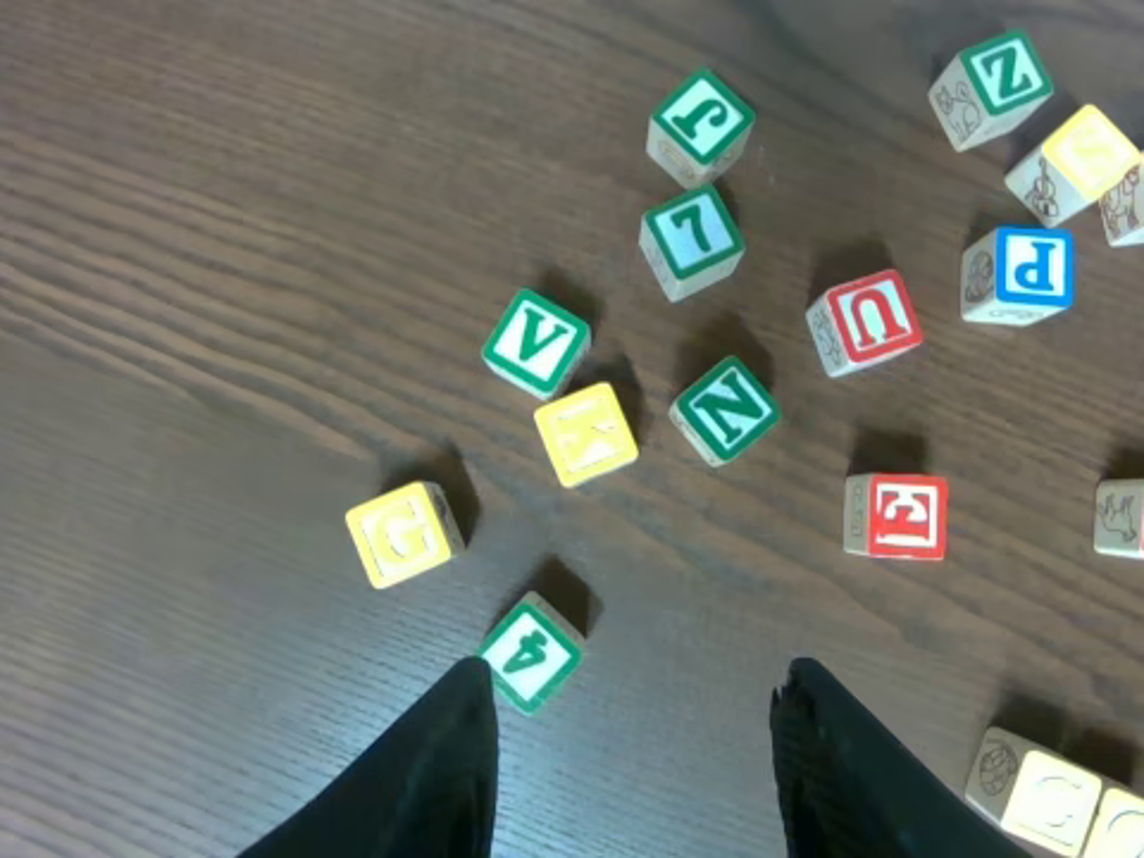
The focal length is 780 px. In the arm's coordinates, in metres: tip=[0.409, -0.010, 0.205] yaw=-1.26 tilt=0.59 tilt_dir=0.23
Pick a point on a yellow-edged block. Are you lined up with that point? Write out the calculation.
Yellow-edged block: pixel (585, 427)
Spot straight below the gripper: (596, 583)
Error right in the image ≈ -0.005 m
Error up in the image ≈ 0.058 m
Image right, in the arm's axes = (cos(yaw), sin(yaw)) = (cos(-1.26), sin(-1.26)) = (0.306, -0.952)
Image up, in the arm's axes = (-sin(yaw), cos(yaw)) = (0.952, 0.306)
Move = error right * image right + error up * image up = -0.005 * (0.306, -0.952) + 0.058 * (0.952, 0.306) = (0.054, 0.023) m
Target = tip + move = (0.409, -0.010) + (0.054, 0.023) = (0.463, 0.013) m
Distance to move = sqrt(0.054^2 + 0.023^2) = 0.059 m
Lined up (within 0.02 m)? 0.059 >= 0.02, so no
